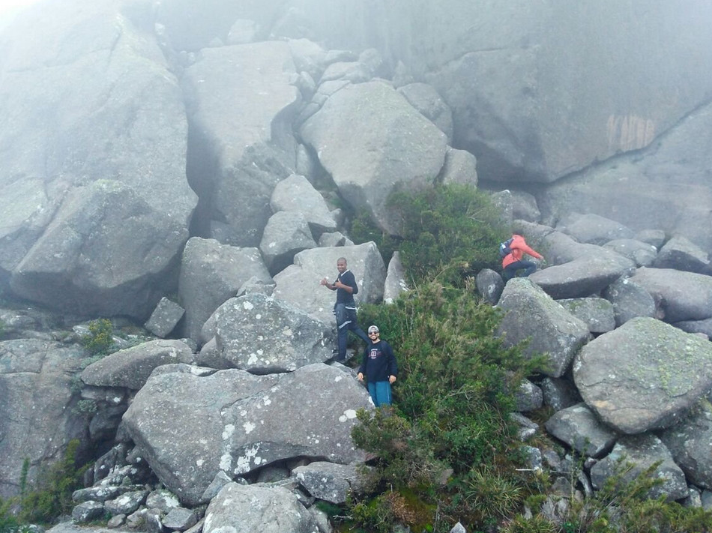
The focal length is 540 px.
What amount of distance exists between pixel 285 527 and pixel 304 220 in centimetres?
906

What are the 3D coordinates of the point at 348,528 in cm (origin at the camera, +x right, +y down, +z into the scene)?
(-10, 338, 694)

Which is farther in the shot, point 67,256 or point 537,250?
point 537,250

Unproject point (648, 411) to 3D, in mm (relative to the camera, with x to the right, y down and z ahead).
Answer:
(4588, 2279, 8322)

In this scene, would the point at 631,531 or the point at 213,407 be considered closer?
the point at 631,531

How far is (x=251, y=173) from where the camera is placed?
613 inches

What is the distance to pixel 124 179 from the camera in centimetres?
1395

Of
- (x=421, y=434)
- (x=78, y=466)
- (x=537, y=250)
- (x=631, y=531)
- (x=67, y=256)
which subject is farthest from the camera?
(x=537, y=250)

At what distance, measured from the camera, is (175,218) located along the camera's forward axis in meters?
13.4

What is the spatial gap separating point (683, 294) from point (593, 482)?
264 inches

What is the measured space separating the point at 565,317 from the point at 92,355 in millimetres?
9182

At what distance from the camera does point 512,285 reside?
10.5 m

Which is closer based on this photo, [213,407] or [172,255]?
[213,407]

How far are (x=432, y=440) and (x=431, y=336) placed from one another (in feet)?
7.06

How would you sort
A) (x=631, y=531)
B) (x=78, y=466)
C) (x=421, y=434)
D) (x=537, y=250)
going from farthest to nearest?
(x=537, y=250) > (x=78, y=466) > (x=421, y=434) > (x=631, y=531)

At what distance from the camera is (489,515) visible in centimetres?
713

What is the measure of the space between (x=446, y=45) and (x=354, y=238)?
8.48 m

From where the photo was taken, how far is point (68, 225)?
488 inches

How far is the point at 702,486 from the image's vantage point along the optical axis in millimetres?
8191

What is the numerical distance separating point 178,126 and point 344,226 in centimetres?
550

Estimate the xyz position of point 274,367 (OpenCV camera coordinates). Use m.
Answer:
(-1.39, 1.73, 9.33)

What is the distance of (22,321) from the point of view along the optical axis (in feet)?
38.6

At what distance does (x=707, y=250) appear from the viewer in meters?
15.1
